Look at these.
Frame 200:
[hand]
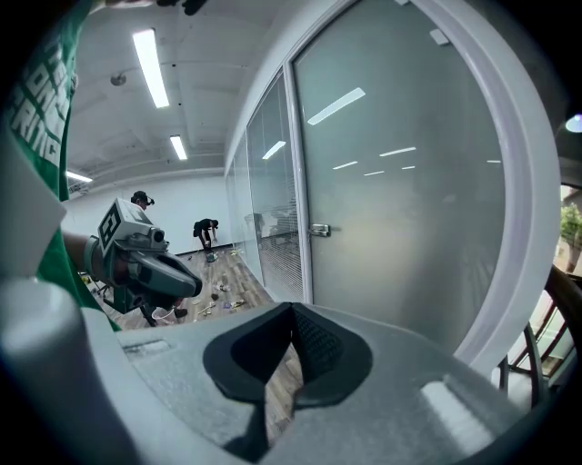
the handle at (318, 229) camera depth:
81 cm
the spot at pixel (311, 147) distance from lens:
74 cm
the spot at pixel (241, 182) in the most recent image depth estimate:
218 cm
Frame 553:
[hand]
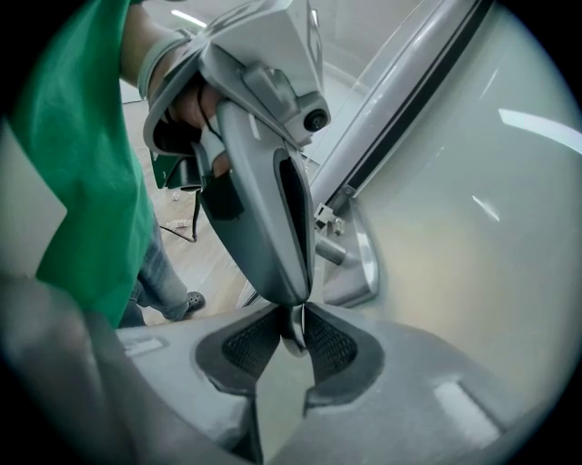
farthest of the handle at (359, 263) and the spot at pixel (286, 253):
the handle at (359, 263)
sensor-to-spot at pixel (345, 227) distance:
16 cm
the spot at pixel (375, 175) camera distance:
16 cm
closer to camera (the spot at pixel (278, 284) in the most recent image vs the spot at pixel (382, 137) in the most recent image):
the spot at pixel (278, 284) in the most recent image
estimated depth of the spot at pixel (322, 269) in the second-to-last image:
85 cm
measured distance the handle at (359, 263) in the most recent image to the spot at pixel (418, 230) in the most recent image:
5 cm
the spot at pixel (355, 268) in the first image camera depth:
63 cm
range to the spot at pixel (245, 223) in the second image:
7 cm
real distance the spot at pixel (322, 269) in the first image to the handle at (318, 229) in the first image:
27 cm
